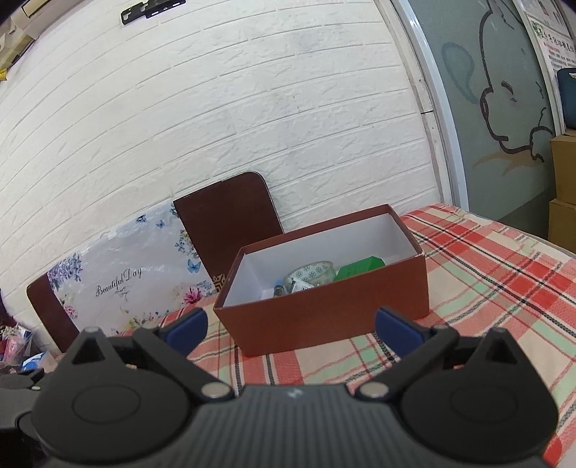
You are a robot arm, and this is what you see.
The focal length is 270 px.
Prompt: Give an estimate of the distance between the white brick wall located at (252, 108) and the surface at (467, 304).
(A) 0.573 meters
(B) 0.404 meters
Response: A

Prompt: Give an estimate of the distance between the open red-brown box located at (324, 317) and the surface at (485, 96).
(A) 0.890 meters
(B) 0.485 meters
(C) 3.000 meters
(D) 1.634 meters
Response: A

Prompt: Give an estimate of the distance between the surface at (415, 143) and the surface at (513, 229).
(A) 0.211 meters
(B) 0.368 meters
(C) 0.640 meters
(D) 0.122 meters
Response: B

Prompt: Give an estimate of the distance between the surface at (343, 261) and the surface at (259, 140).
(A) 0.713 meters
(B) 0.330 meters
Response: B

Prompt: depth from camera for the open red-brown box located at (324, 317)
(A) 0.192 meters
(B) 0.586 meters
(C) 0.335 meters
(D) 1.024 meters
Response: C

Prompt: What's the z-distance of the white brick wall located at (252, 108) from the camera?
(A) 1.777 meters
(B) 0.989 meters
(C) 3.193 meters
(D) 0.550 meters
Response: D

Prompt: Tell me the distance from the viewpoint to the surface at (343, 261).
(A) 1.013 meters
(B) 0.247 meters
(C) 0.500 meters
Response: C

